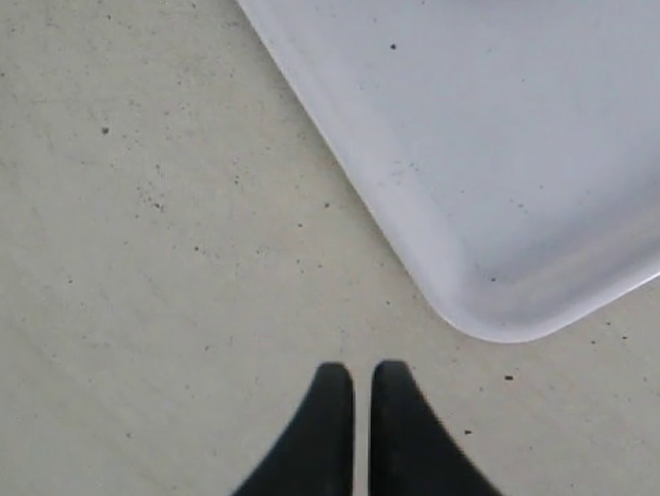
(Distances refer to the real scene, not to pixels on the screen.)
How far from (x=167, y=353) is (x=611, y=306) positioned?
0.167 meters

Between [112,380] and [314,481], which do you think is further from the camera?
[112,380]

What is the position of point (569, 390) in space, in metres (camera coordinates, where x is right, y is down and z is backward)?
(0.085, 0.050, -0.239)

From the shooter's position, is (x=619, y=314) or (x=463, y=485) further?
(x=619, y=314)

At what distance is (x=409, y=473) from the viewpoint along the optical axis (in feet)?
0.268

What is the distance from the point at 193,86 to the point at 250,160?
0.034 meters

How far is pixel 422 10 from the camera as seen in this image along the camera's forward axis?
0.749 feet

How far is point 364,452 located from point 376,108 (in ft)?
0.507

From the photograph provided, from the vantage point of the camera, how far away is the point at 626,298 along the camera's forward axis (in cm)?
23.0

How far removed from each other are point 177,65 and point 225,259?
0.074m

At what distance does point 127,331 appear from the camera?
10.77 inches

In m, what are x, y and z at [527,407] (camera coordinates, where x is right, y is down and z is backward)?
(0.071, 0.057, -0.243)

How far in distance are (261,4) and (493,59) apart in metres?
0.083

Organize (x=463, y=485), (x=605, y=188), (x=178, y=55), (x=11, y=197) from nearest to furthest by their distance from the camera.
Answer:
(x=463, y=485) → (x=605, y=188) → (x=178, y=55) → (x=11, y=197)

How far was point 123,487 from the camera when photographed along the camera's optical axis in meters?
0.285

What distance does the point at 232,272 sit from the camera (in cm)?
26.0

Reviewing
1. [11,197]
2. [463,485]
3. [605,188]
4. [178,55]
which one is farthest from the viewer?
[11,197]

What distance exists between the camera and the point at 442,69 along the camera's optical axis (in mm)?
230

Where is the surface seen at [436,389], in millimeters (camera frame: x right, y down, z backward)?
(39, 52, -250)

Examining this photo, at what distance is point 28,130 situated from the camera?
0.270 meters

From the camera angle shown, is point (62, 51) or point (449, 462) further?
point (62, 51)

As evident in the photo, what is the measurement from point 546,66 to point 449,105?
0.034 meters

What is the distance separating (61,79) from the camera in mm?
263
